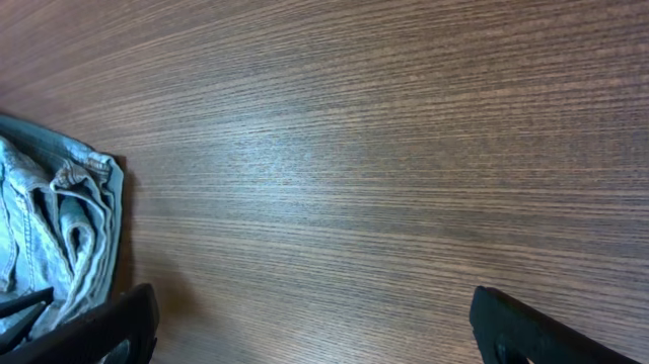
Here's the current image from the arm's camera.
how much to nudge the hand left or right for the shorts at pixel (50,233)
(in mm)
Relative to the jaws, the side-to-side position of the shorts at pixel (50,233) is 230 millimetres left.
